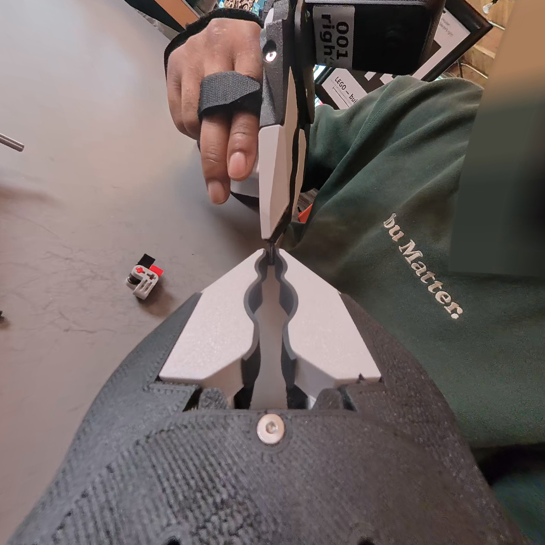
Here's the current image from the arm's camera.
Prompt: please estimate depth for the spot at (160,58)
[millimeters]
Response: Approximately 385 mm

Prompt: Range to the spot at (501,314), in millimeters?
Response: Approximately 198 mm

Prompt: Between the spot at (138,95) and the spot at (73,415), what's closest to the camera?
Response: The spot at (73,415)

Prompt: What depth does the camera see the spot at (421,132) at, in millimeters?
Response: Approximately 284 mm

Prompt: If you stretched a string from the spot at (73,415) straight to the spot at (138,95), how long would it be, in millimeters?
Response: Approximately 338 mm

Prompt: distance from camera to the spot at (463,75), in millimeters?
Response: Approximately 4123 mm

